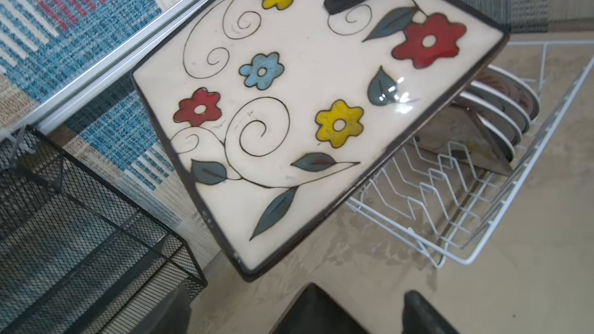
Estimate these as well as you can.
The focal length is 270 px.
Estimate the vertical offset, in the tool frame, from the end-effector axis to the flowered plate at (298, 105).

3.0 centimeters up

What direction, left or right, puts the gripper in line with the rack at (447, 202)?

right

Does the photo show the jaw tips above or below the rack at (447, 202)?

below

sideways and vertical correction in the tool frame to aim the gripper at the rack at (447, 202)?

23.2 centimeters right, then 16.6 centimeters down

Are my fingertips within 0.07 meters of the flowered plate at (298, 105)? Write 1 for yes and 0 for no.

0

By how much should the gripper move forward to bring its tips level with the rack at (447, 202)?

27.7 centimeters

